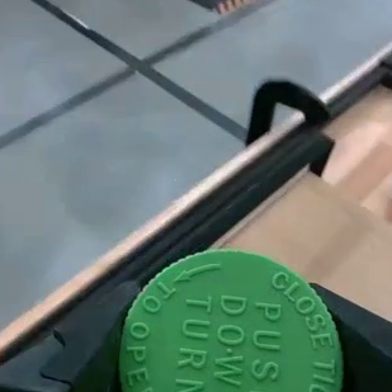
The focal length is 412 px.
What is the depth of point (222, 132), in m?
1.640
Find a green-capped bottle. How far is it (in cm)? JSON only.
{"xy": [227, 353], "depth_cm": 7.6}
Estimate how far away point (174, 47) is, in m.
1.988
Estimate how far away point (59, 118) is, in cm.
168.9
